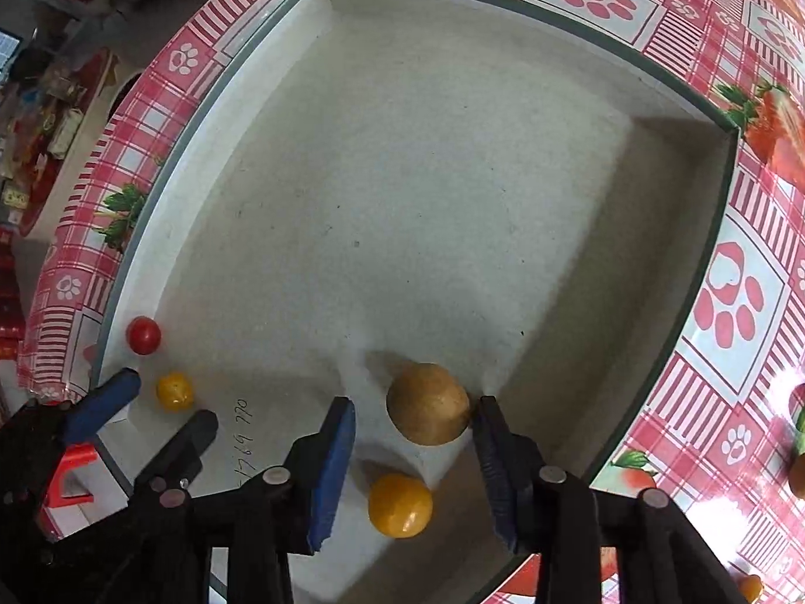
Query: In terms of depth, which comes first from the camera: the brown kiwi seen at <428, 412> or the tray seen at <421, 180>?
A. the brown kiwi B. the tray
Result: A
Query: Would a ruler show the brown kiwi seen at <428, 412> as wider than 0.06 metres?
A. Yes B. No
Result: B
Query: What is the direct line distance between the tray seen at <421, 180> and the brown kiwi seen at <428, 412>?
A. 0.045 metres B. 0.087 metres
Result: B
